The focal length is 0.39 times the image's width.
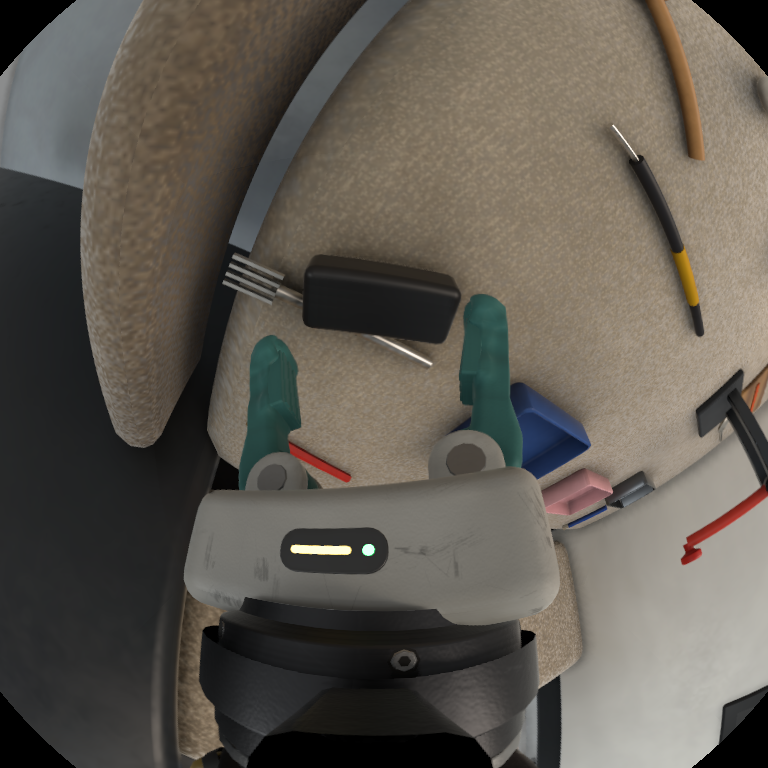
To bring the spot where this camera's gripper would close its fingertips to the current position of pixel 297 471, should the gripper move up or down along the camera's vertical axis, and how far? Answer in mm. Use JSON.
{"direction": "down", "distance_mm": 44}

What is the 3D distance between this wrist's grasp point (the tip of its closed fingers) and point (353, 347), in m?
0.060

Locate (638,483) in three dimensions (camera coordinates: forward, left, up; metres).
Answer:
(0.360, -0.441, -0.172)

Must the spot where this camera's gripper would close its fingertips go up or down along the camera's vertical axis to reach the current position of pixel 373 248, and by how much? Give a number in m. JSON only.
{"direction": "up", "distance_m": 0.045}

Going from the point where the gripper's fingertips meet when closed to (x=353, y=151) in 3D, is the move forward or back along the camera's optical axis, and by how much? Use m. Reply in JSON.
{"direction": "back", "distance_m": 0.018}

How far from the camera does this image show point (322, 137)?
4.21 inches

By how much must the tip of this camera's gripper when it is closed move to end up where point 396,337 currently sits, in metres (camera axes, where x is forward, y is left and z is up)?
(0.016, -0.010, 0.001)

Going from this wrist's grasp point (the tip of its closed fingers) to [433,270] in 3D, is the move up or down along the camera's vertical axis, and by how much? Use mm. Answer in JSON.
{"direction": "up", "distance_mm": 36}

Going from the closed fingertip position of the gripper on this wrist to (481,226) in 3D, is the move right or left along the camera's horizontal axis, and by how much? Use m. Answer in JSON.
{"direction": "right", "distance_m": 0.051}

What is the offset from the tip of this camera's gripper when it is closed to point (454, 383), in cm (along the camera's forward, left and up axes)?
(8.2, -5.3, -2.1)

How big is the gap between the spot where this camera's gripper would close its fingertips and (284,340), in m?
0.080

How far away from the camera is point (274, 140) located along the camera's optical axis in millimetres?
603

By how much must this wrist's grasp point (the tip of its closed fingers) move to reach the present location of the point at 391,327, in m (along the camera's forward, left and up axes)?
(0.011, -0.007, 0.005)

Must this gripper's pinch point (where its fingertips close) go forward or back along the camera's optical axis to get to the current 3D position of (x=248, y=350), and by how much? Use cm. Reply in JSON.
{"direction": "forward", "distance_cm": 6.7}

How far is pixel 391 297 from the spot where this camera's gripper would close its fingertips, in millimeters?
17

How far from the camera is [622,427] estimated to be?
0.846 feet

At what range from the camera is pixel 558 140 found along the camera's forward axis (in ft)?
0.283

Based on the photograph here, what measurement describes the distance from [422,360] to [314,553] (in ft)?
0.480

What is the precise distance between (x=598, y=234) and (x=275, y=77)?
195 millimetres

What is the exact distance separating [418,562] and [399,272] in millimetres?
112
